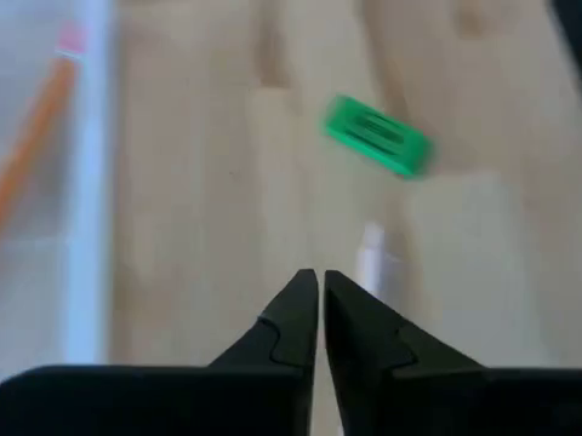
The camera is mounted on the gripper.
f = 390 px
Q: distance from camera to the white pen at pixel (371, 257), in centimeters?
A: The white pen at pixel (371, 257) sits about 15.4 cm away.
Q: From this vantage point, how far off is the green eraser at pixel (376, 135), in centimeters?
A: 16.5 cm from the camera.
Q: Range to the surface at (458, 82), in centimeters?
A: The camera is 17.1 cm from the surface at (458, 82).
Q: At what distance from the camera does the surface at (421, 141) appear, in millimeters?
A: About 163 mm from the camera.
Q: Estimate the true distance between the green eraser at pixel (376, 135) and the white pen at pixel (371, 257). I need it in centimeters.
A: Best guess: 5.2 cm.
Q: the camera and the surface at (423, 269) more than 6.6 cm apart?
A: Yes.
